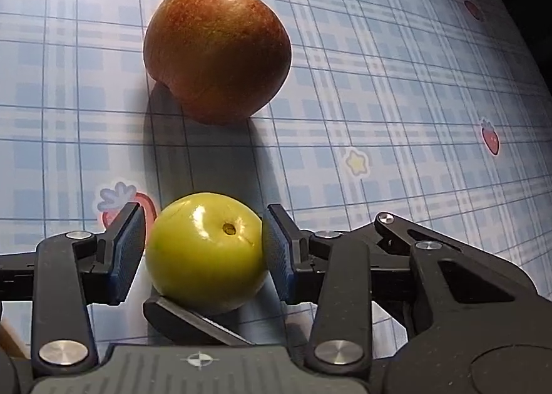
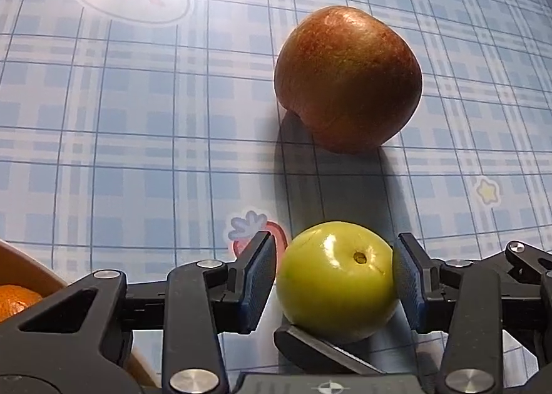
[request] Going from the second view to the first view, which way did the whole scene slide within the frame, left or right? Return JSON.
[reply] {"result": "left"}
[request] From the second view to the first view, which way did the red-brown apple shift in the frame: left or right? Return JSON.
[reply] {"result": "left"}
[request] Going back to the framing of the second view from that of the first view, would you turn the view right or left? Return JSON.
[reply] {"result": "left"}
